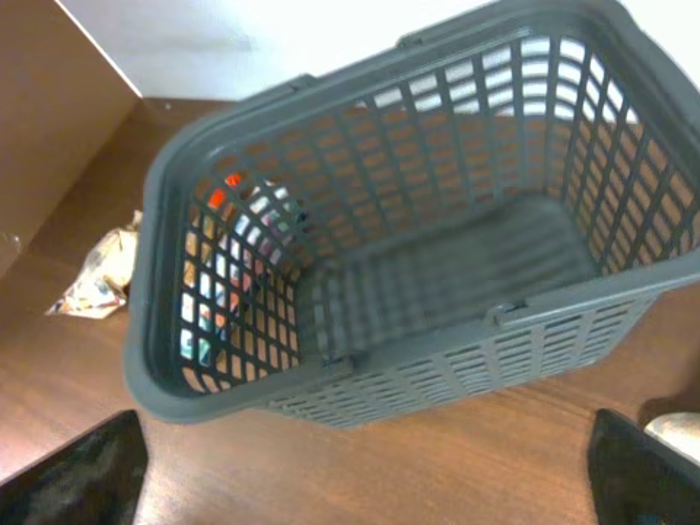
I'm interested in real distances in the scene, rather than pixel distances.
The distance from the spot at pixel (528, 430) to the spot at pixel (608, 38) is 37.4 cm.
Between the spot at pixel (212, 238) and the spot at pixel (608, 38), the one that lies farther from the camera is the spot at pixel (212, 238).
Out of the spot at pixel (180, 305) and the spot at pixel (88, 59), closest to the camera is the spot at pixel (180, 305).
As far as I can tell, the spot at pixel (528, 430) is 48.5 cm from the camera.
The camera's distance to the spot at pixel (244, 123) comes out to 46.7 cm.
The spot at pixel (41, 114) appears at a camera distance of 96.9 cm.
